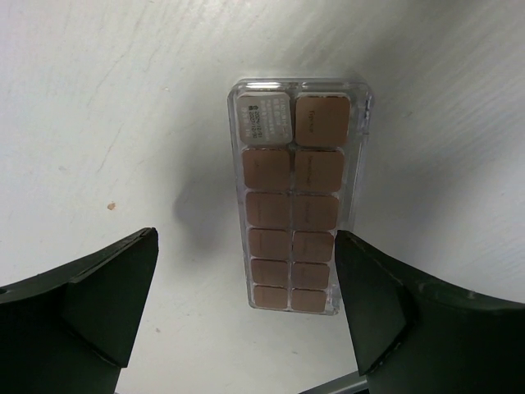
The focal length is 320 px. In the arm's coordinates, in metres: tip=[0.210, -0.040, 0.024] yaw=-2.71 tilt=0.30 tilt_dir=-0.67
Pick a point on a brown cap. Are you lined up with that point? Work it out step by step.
Brown cap: at (321, 116)
Where the gripper would land: (245, 234)
Offset right in the picture ≈ 0.029 m
Offset up in the picture ≈ 0.058 m
Picture right, in the arm's axes = (cos(yaw), sin(yaw)) = (cos(-2.71), sin(-2.71)) = (-0.908, -0.418)
Picture up, in the arm's axes = (-sin(yaw), cos(yaw)) = (0.418, -0.908)
Move = offset right · picture right + offset up · picture up = 0.029 · (-0.908, -0.418) + 0.058 · (0.418, -0.908) = (-0.002, -0.065) m
Target = tip + move = (0.210, -0.040) + (-0.002, -0.065) = (0.208, -0.105) m
Distance to move = √((-0.002)² + (-0.065)²) = 0.065 m
Lined up (within 0.02 m)? 0.065 ≥ 0.02, so no
